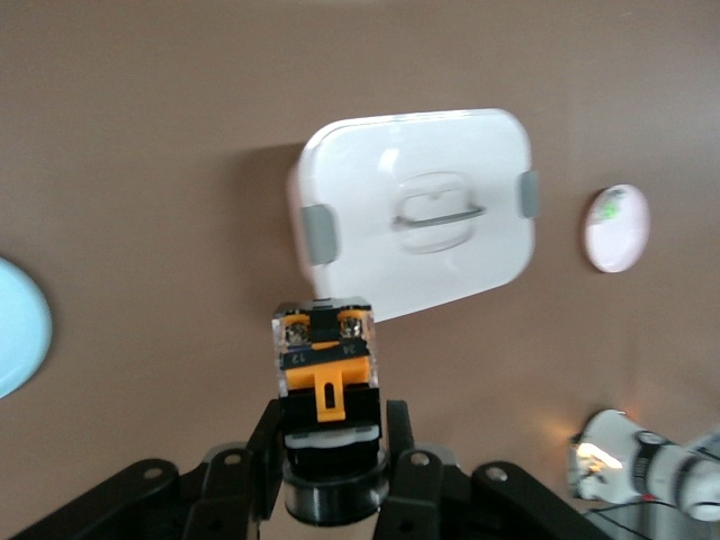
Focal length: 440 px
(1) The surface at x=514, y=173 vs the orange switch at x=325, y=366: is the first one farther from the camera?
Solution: Yep
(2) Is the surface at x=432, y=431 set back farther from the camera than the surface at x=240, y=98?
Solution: Yep
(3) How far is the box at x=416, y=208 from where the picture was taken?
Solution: The camera is 52.6 centimetres from the box at x=416, y=208.
